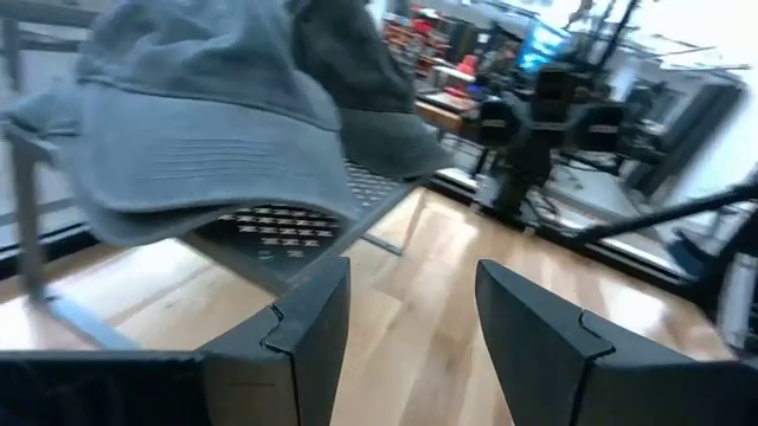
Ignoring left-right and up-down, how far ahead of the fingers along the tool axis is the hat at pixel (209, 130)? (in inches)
4.4 in
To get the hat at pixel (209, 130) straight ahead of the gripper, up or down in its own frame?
Up
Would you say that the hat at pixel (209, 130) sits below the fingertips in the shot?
No
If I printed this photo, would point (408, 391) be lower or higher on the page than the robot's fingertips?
Lower
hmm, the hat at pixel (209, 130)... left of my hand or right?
Left
